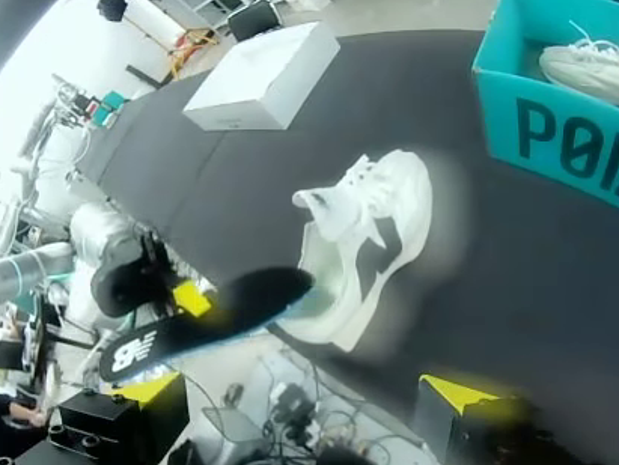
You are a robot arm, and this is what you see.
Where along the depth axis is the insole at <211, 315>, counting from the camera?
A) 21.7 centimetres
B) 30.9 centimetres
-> B
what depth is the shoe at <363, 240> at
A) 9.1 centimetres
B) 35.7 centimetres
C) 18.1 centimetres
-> B
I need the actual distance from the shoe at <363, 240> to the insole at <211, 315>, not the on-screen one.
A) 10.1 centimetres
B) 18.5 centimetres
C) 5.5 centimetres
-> B
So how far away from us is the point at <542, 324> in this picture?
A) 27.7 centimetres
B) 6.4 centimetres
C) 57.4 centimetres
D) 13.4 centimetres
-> A
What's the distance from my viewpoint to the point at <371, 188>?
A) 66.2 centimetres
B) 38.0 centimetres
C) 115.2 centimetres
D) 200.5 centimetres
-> B
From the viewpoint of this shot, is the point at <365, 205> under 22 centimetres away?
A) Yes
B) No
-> B
